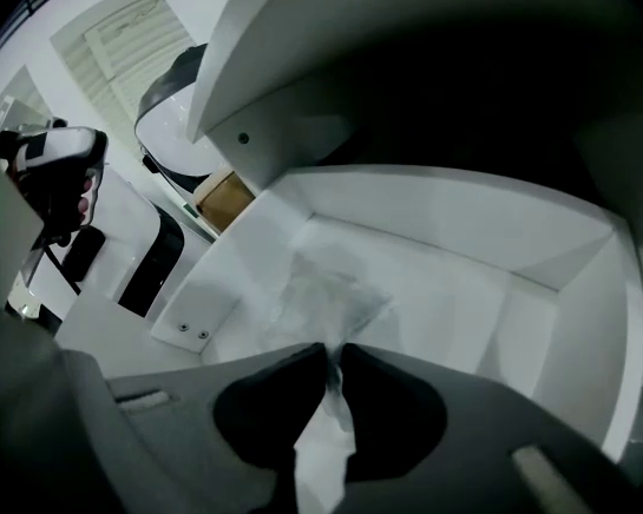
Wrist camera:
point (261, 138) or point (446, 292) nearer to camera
Point (446, 292) sits closer.
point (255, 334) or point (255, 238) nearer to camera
Point (255, 334) sits closer.
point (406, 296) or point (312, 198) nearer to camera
Point (406, 296) sits closer.
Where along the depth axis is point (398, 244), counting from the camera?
I'd estimate 0.186 metres.
